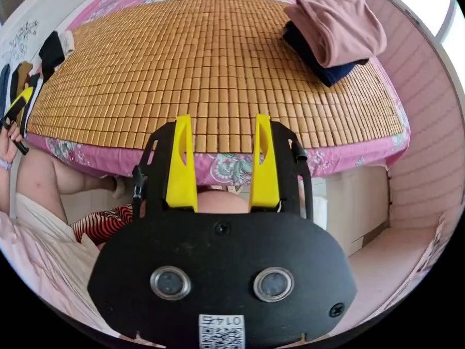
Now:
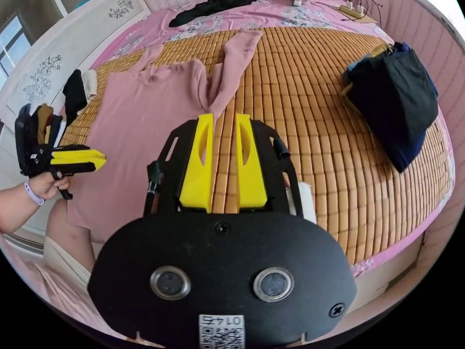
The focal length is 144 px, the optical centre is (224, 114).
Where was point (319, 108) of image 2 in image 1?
[261, 45]
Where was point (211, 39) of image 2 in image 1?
[182, 2]
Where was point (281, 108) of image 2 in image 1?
[232, 43]
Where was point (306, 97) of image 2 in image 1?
[252, 39]
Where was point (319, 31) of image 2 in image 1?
[274, 2]
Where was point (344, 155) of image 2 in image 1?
[279, 72]
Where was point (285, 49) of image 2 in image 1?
[242, 11]
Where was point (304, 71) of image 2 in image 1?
[254, 25]
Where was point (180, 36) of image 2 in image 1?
[154, 0]
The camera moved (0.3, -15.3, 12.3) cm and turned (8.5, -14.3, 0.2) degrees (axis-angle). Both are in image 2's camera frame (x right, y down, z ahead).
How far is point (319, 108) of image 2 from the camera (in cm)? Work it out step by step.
Match in image 1: (261, 45)
Lens distortion: too large to triangulate
Estimated depth ≈ 30.8 cm
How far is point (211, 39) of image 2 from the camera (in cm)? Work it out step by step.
Match in image 1: (182, 2)
Lens distortion: too large to triangulate
Estimated depth ≈ 61.1 cm
